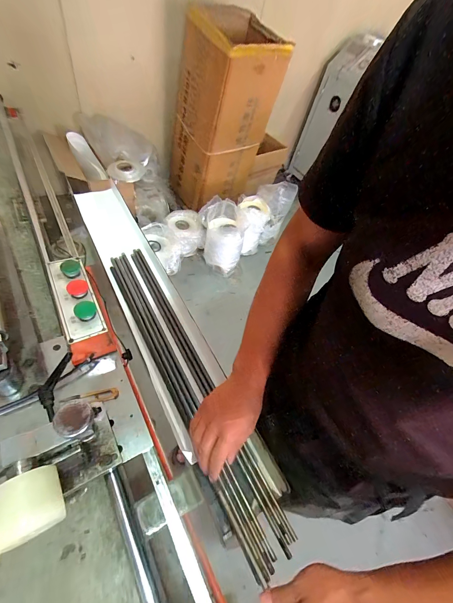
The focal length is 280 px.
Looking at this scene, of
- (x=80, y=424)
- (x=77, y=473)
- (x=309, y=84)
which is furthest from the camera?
(x=309, y=84)

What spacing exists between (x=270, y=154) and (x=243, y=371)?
237.8 centimetres

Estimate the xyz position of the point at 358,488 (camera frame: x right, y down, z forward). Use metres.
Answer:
(0.200, 0.284, 0.420)

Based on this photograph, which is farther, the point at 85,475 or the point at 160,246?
the point at 160,246

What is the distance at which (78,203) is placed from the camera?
0.852 m

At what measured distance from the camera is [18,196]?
973 millimetres

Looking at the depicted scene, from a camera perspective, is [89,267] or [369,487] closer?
[369,487]

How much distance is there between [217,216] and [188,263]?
13.87 inches

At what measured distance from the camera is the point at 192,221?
6.069ft

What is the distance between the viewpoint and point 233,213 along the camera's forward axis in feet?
5.922

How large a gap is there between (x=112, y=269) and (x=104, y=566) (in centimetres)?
61.4

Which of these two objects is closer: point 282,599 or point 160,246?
point 282,599

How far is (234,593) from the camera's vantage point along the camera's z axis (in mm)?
945

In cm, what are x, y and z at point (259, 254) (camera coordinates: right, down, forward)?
(24.7, -35.4, 207.0)

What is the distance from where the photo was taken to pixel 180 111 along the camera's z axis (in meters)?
1.892

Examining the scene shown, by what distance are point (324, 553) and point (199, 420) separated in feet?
2.525

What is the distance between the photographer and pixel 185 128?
196.5 cm

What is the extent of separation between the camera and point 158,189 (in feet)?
6.761

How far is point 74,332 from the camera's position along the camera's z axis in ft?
1.707

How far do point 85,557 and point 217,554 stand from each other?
2.426 ft

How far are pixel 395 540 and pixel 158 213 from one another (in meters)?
2.112

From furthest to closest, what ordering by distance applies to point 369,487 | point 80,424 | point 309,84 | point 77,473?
1. point 309,84
2. point 77,473
3. point 369,487
4. point 80,424

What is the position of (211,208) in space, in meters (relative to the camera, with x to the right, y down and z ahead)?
(-0.093, -0.586, 1.745)
